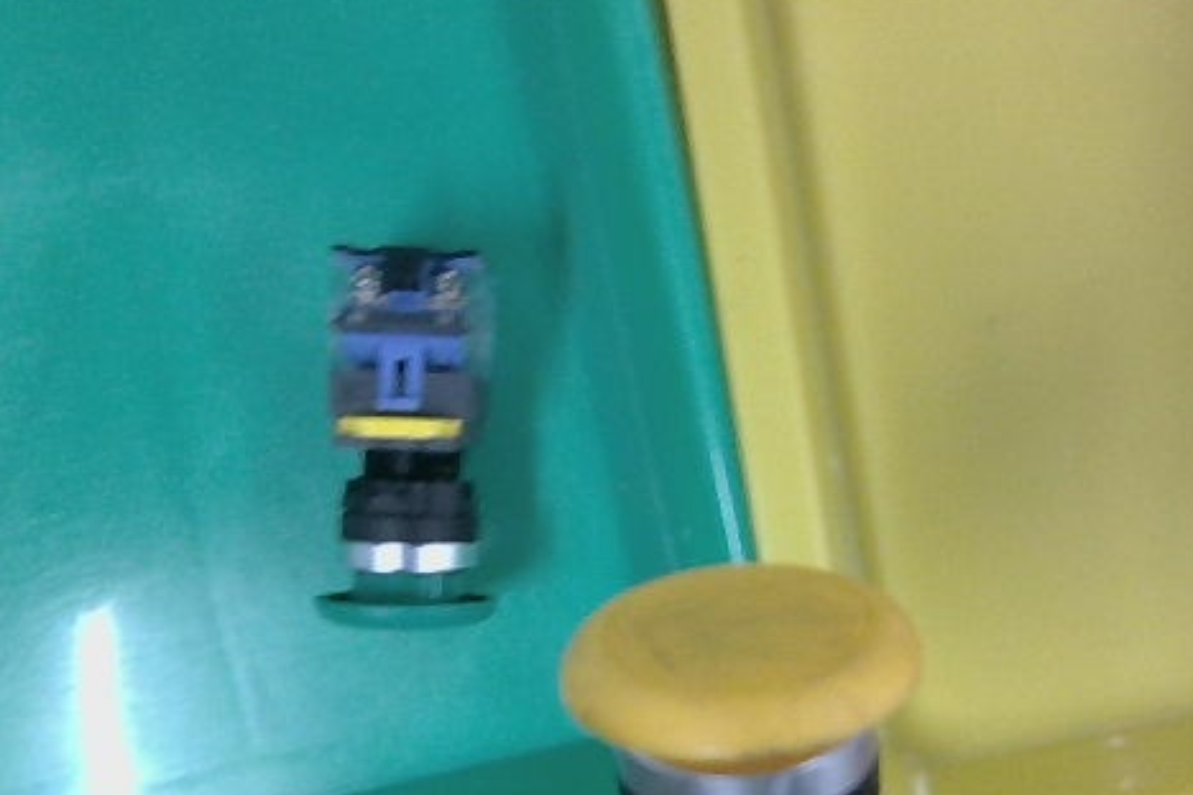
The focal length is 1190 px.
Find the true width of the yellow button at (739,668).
3.9 cm
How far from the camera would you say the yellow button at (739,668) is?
12.4 cm
